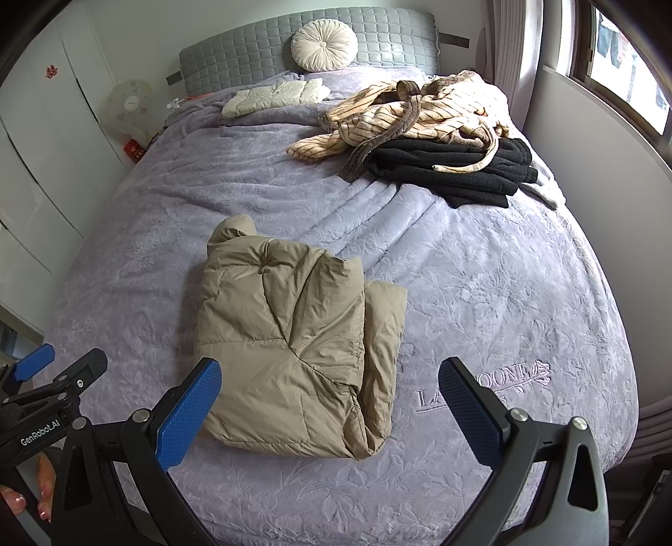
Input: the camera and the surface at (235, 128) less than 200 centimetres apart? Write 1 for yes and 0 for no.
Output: 1
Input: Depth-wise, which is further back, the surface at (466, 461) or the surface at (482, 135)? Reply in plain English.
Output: The surface at (482, 135), by depth.
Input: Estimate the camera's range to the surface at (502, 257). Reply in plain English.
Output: Roughly 43.0 centimetres from the viewpoint.
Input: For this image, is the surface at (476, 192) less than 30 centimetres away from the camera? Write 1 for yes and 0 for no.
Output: 0
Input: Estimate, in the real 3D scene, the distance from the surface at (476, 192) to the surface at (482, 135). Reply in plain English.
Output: Somewhere around 16.6 centimetres.
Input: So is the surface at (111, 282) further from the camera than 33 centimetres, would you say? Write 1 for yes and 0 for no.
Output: 1
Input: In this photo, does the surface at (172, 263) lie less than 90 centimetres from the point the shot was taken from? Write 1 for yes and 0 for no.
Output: 1
